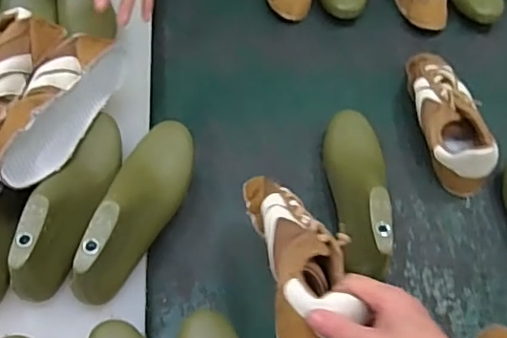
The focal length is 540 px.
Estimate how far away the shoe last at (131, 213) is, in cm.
60.5
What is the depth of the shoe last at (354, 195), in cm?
67.3
